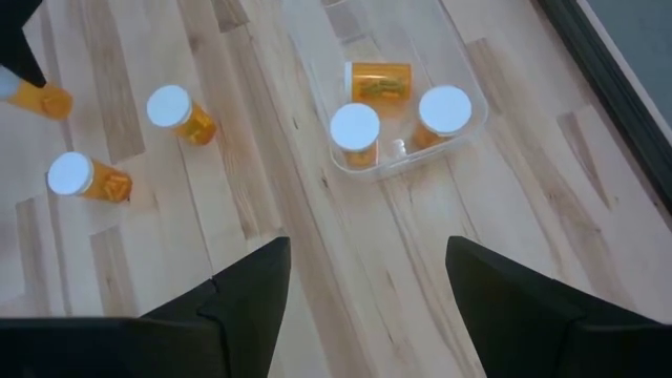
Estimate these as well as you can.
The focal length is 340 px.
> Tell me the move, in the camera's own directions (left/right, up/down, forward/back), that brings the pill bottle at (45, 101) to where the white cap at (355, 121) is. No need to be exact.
14 in to the right, 2 in down, 3 in back
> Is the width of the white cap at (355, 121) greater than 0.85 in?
yep
